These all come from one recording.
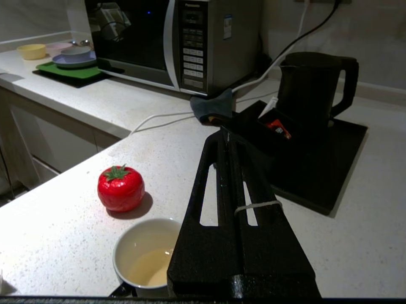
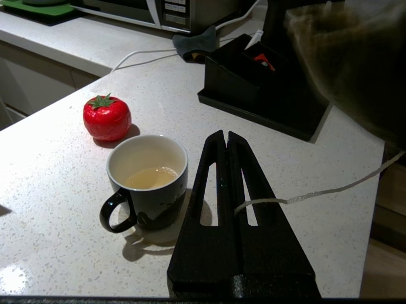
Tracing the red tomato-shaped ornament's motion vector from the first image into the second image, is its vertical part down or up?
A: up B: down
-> A
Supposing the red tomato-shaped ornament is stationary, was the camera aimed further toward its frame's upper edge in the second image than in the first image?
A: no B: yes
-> A
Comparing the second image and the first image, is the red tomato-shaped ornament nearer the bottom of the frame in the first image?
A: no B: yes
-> B
